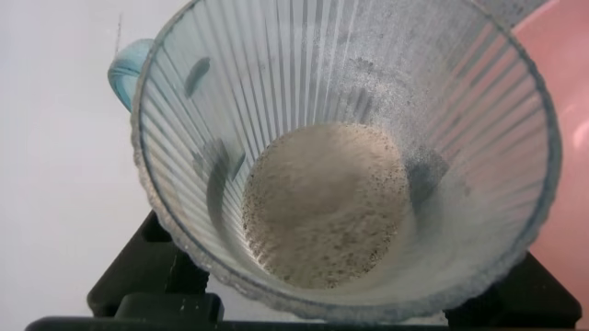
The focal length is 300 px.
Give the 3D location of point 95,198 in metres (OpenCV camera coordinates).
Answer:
(-0.203, 0.035, 0.309)

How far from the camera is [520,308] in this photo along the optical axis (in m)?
0.064

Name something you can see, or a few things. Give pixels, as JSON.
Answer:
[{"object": "cup", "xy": [275, 83]}]

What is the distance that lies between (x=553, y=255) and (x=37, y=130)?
17.86 inches

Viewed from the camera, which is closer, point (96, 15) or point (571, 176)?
point (571, 176)

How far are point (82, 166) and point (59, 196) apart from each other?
4.0 cm

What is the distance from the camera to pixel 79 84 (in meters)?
0.308

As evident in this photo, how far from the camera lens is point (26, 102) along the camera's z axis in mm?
310

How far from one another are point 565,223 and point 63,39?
452 millimetres

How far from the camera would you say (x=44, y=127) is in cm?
31.0

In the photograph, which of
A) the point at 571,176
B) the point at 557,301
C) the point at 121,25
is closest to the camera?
the point at 557,301

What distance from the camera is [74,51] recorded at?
307 millimetres

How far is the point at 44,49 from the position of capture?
0.310 m

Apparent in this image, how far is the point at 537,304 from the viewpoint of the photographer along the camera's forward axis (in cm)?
6.5

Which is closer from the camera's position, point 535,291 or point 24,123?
point 535,291

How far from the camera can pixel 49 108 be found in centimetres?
30.9

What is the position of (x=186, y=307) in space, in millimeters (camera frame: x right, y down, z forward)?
(-21, 30, 62)

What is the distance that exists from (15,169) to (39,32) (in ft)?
0.481
